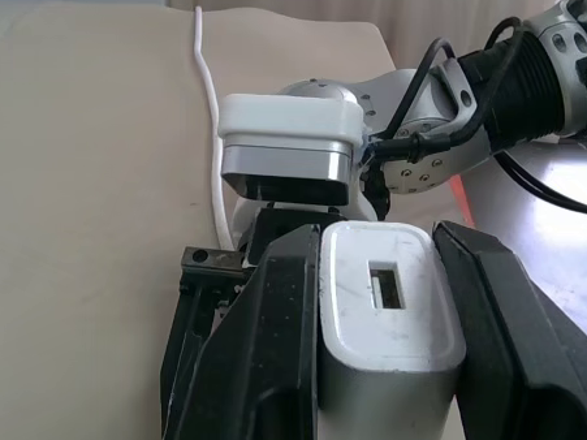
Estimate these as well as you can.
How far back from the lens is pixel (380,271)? Depth: 8.7 centimeters.
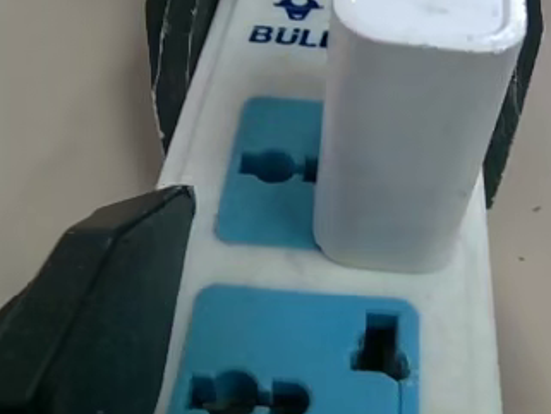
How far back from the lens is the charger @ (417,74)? Depth: 7.5 centimeters.
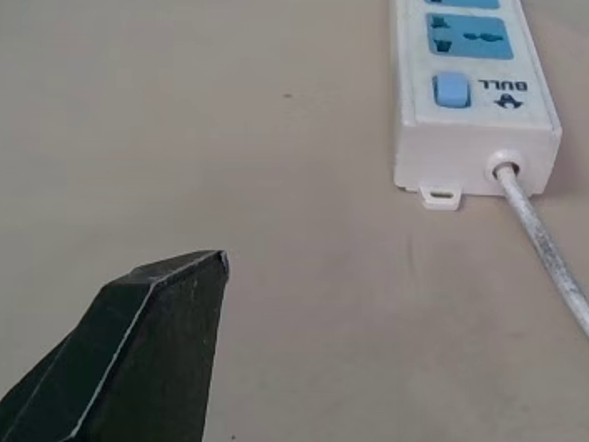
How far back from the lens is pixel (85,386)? Depth: 6.6 centimeters.
